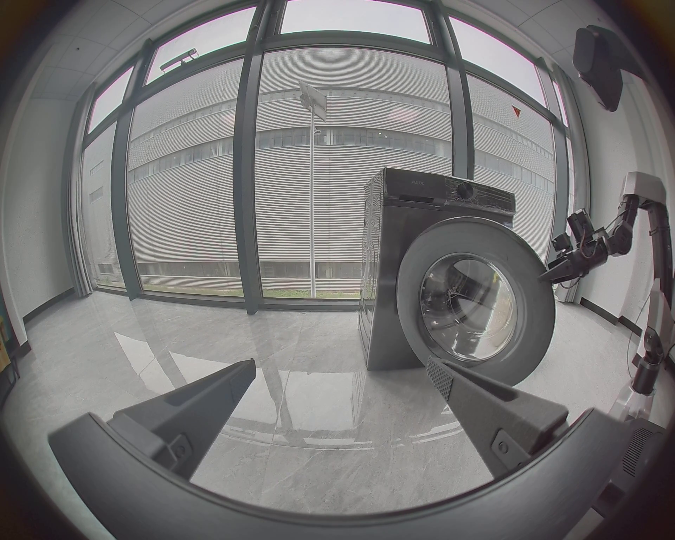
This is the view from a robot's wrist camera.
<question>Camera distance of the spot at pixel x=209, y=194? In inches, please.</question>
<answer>Its depth is about 43.5 in.</answer>
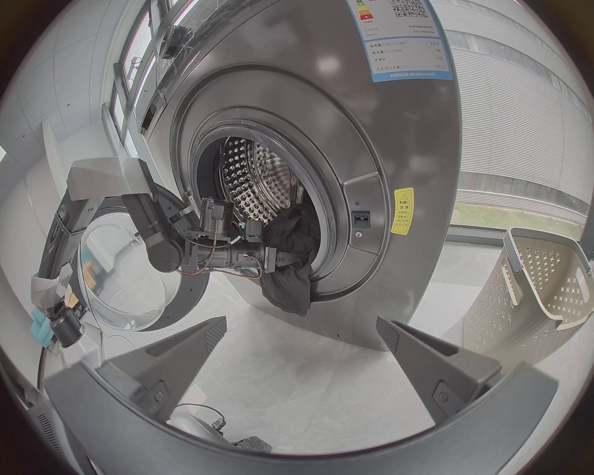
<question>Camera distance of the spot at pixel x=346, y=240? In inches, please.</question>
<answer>Its depth is about 8.4 in.</answer>
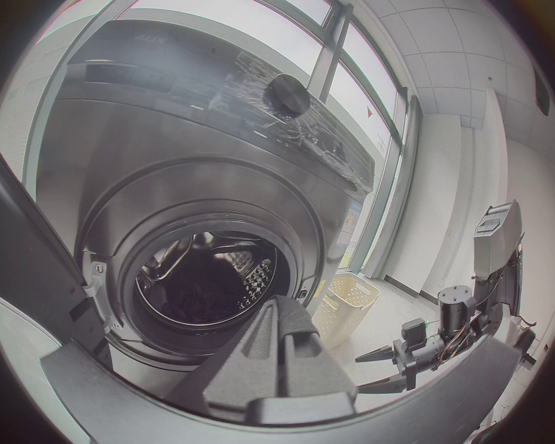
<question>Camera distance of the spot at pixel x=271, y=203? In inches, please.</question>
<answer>Its depth is about 8.4 in.</answer>
